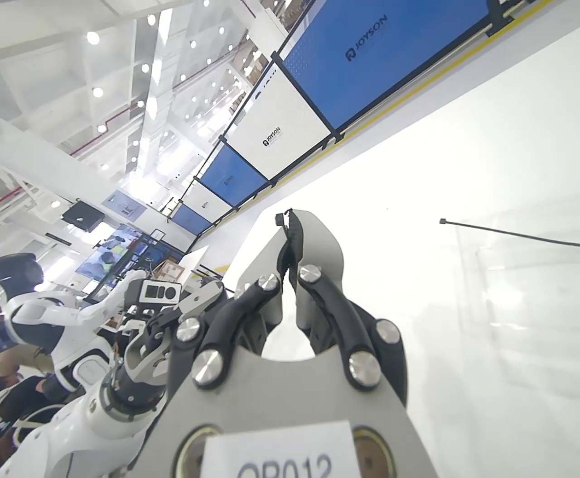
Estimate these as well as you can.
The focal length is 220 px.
Question: Please estimate how far the surface at 86,284 lies from the surface at 310,70. Answer in feet. Number only.
Answer: 18.6

Question: Is the surface at 145,142 at less than 8.2 feet from the camera? True or false?
Answer: false

Question: Work out how far the surface at 427,158 is from the camera's viewpoint. Answer in feet. Number only.
Answer: 1.1

Question: I'd like to know which is nearer the camera: the surface at 443,12 or the surface at 368,252.
Answer: surface at 368,252

Question: Need the closer of the surface at 310,70 and the surface at 86,284 to the camera.
Answer: surface at 310,70

Question: What depth does the camera see the surface at 316,54 at (feet)? Number only.
Answer: 6.3

